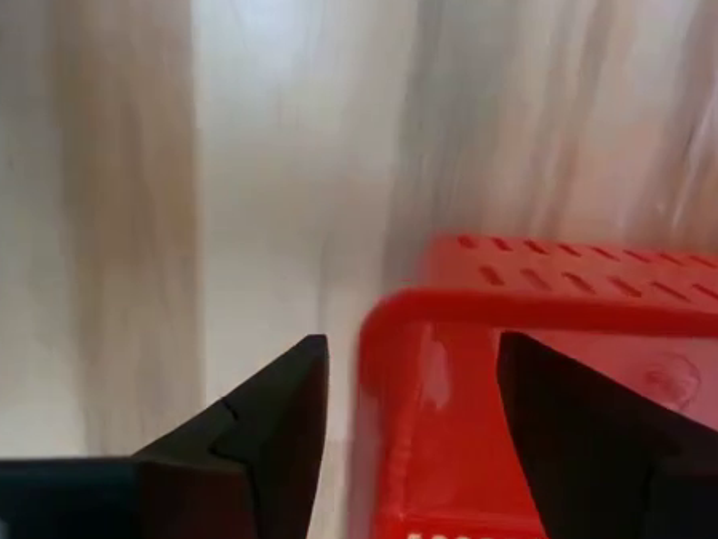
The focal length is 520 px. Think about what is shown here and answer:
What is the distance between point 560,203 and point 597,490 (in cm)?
7.2

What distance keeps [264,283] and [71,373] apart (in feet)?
0.210

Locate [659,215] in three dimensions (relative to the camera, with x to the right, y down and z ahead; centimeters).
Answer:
(7.2, -1.3, 12.2)

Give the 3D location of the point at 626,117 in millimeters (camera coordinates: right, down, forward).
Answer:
(59, -34, 113)

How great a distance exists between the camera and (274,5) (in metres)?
0.108

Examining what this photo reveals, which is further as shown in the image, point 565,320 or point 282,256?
point 282,256

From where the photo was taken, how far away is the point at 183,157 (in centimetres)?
12.0

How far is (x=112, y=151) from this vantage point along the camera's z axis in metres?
0.120

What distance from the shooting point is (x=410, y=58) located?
11.0 cm

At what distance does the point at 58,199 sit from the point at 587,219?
12.8 centimetres

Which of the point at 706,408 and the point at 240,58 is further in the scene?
the point at 706,408

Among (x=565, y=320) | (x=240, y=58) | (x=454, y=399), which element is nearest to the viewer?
(x=565, y=320)

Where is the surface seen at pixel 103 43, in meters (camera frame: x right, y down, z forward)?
(-0.055, -0.049, 0.111)

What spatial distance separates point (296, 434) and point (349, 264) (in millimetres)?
59

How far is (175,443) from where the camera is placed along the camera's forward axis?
0.062 m

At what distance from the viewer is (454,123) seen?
115mm

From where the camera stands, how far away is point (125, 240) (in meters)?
0.129

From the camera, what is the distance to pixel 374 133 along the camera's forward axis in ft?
0.384

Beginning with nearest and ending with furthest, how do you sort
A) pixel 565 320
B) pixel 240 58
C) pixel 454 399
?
pixel 565 320 → pixel 240 58 → pixel 454 399

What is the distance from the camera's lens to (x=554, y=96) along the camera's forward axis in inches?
4.42

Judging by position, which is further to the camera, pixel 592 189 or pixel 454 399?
pixel 454 399

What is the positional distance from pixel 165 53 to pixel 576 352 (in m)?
0.122

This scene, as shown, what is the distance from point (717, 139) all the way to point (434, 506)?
0.409 ft
